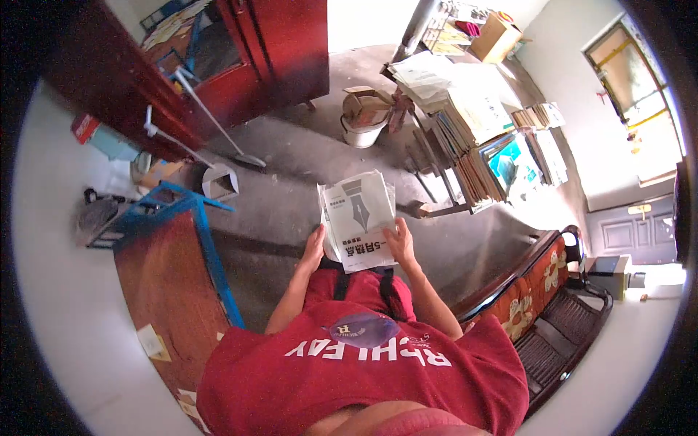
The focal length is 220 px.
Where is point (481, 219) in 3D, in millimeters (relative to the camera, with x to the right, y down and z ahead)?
(965, 44, 1435)

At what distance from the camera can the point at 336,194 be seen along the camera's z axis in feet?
2.107

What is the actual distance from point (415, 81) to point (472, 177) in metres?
0.485

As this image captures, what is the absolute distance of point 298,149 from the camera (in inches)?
56.52

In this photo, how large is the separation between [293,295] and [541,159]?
3.406 ft

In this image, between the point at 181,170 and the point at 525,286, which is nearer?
the point at 525,286

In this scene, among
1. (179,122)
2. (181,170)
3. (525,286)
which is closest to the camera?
(179,122)

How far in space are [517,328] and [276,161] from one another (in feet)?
6.269

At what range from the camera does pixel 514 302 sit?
973 millimetres

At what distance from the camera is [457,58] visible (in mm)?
1518

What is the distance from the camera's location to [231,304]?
36.27 inches

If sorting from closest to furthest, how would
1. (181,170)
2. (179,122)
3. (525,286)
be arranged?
(179,122) → (525,286) → (181,170)

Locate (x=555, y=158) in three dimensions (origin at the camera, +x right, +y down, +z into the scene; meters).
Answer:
(0.925, -0.247, 0.656)

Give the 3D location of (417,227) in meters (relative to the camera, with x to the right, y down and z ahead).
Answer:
(0.459, 0.091, 1.458)

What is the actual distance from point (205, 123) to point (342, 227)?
108.6 cm

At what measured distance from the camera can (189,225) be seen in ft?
2.838

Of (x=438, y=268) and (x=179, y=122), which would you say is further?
(x=438, y=268)

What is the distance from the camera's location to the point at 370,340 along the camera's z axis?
28.8cm

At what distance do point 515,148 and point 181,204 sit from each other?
1.485 metres

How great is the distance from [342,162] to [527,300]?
5.088ft

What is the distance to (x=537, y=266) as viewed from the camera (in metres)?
1.070

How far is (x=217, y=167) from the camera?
124.3 cm
